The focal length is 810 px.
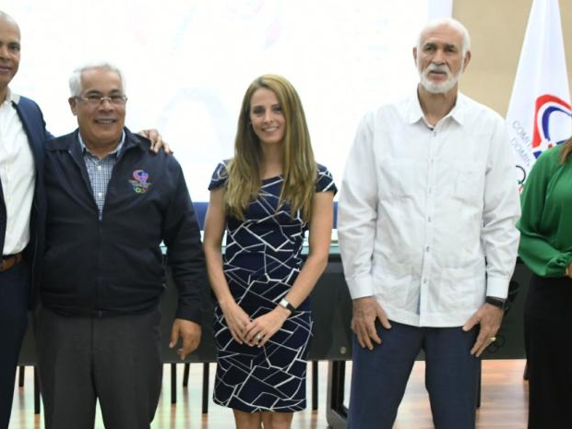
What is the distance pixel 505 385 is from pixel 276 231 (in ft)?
8.65

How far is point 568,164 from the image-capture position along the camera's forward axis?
2616 millimetres

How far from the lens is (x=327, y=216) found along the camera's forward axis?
8.05ft

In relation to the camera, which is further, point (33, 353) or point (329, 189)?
point (33, 353)

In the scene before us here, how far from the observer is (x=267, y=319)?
2373 mm

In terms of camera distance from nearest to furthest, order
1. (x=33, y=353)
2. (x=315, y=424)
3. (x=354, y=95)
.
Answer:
1. (x=33, y=353)
2. (x=315, y=424)
3. (x=354, y=95)

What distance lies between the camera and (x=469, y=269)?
2.33m

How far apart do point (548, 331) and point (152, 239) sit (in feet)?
4.20

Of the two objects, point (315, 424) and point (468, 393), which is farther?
point (315, 424)

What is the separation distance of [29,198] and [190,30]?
3595mm

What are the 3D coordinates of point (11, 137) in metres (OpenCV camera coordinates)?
(-0.78, -0.22, 2.27)

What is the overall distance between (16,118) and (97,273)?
53cm

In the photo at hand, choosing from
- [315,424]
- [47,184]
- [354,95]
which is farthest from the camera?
[354,95]

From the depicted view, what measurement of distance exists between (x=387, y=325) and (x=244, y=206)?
54 cm

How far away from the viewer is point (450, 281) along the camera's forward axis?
2312 mm

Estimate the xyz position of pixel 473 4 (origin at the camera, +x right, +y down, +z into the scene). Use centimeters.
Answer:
(142, -159, 615)

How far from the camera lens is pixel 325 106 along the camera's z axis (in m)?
5.90

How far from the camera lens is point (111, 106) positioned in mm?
2247

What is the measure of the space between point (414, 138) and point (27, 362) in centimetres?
164

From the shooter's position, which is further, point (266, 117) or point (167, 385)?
point (167, 385)

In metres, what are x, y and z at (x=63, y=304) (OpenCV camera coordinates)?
(-0.63, 0.26, 2.27)

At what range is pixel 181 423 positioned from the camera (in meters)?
3.69

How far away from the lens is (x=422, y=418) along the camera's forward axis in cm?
390
